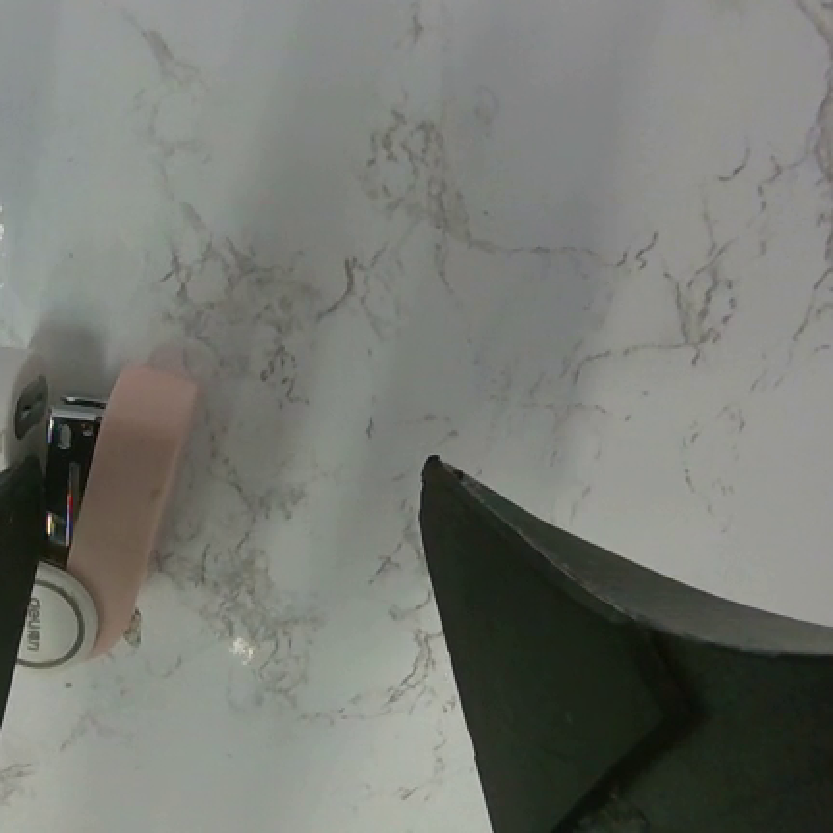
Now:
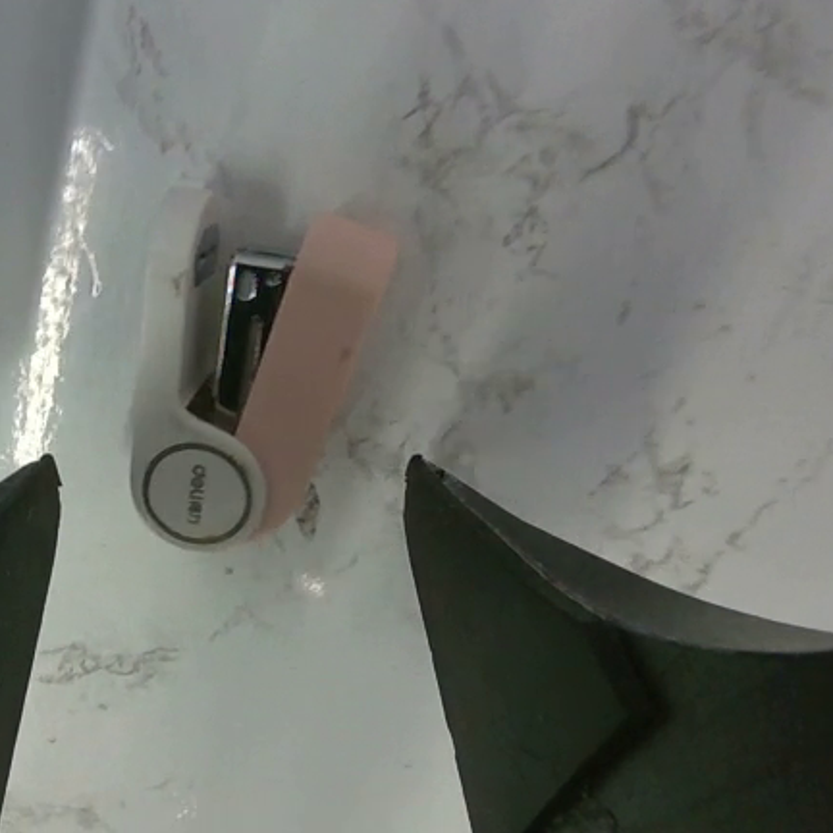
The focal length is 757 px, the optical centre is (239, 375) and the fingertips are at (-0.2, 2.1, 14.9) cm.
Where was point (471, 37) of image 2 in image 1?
[207, 212]
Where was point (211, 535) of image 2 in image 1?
[51, 658]
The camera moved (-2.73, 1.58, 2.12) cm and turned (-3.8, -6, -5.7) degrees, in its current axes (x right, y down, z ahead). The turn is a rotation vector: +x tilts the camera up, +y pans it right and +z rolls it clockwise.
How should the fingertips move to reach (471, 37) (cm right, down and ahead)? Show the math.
Match in image 1: (207, 212)
Lens distortion: small
With the camera's turn undone = (207, 212) rotated by (3.8, 6, 5.7) degrees = (306, 160)
Disparity in x = 306 - 471 = -165 px
Pixels from centre = 306 - 239 = 67 px
Depth = (focal length * move right - pixels from centre * move ahead) / disparity = (757 * (-2.73) - 67 * 2.12) / (-165) = (-2066.61 - 142.04) / (-165) = -2208.65 / (-165) = 13.4 cm
Right of the camera = (x - centre x) * depth / focal length = (471 - 239) * 13.4 / 757 = 4.1 cm
Down from the camera = (y - centre y) * depth / focal length = (37 - 375) * 13.4 / 757 = -6.0 cm
From the fingertips = (right, down, depth) - fingertips = (4.1, -6.0, 13.4) - (-0.2, 2.1, 14.9) = (4.3, -8.1, -1.5) cm
Between the fingers? no
